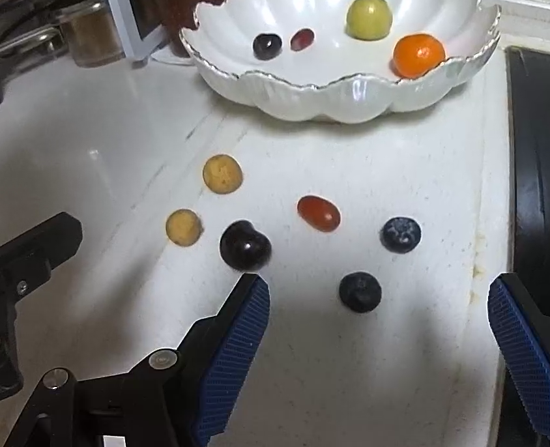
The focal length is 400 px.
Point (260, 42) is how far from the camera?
About 36.6 centimeters

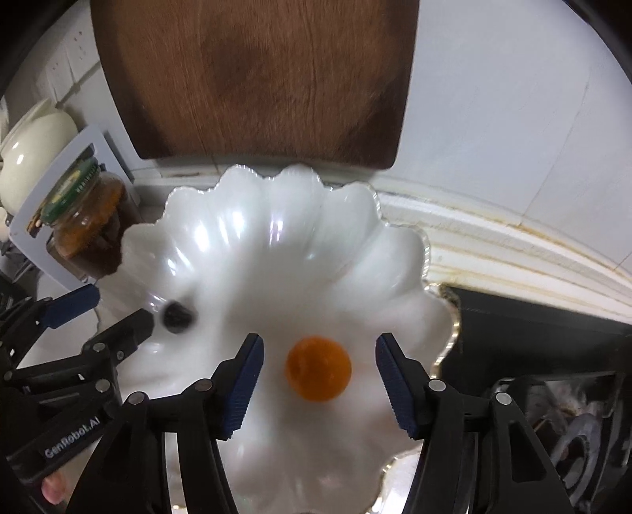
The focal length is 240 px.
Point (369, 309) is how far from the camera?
About 19.1 centimeters

